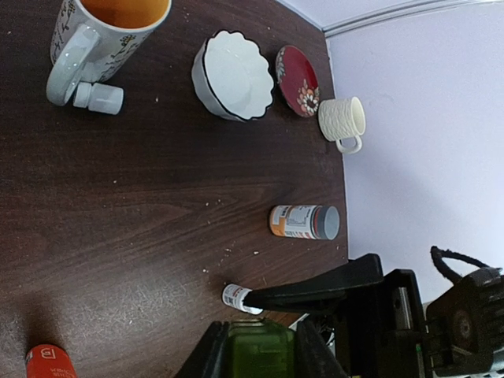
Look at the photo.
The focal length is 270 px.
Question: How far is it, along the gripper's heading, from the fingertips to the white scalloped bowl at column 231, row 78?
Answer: 0.351 m.

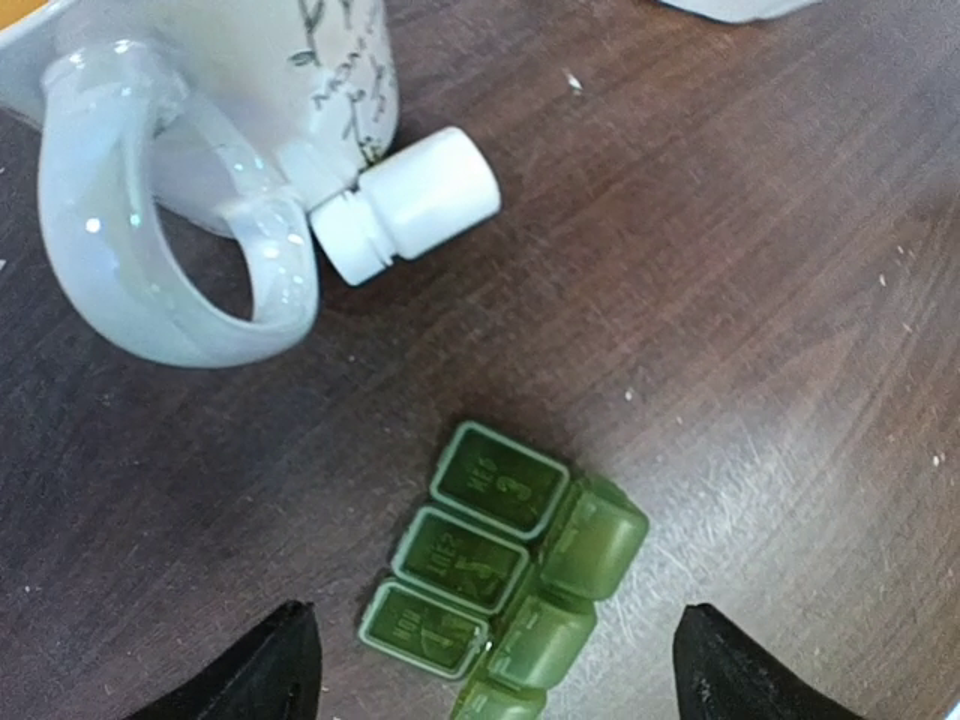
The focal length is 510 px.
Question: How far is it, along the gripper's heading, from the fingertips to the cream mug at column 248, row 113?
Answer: 0.031 m.

